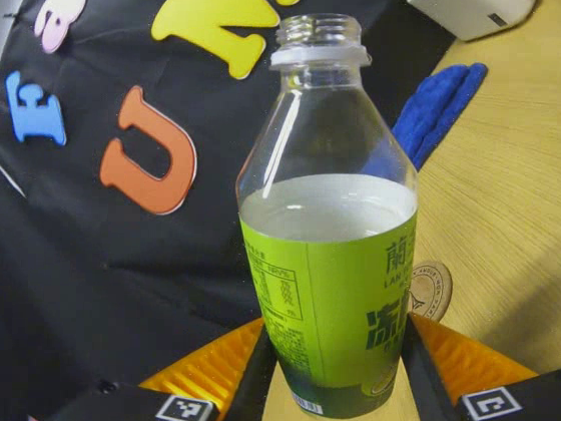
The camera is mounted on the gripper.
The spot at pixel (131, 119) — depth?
65.2 cm
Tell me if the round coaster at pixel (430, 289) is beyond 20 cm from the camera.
yes
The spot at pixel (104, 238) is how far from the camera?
79.1 cm
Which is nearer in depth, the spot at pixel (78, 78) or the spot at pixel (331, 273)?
the spot at pixel (331, 273)
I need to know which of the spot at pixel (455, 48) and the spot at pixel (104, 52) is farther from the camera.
the spot at pixel (104, 52)
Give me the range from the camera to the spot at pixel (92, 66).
62.8 cm
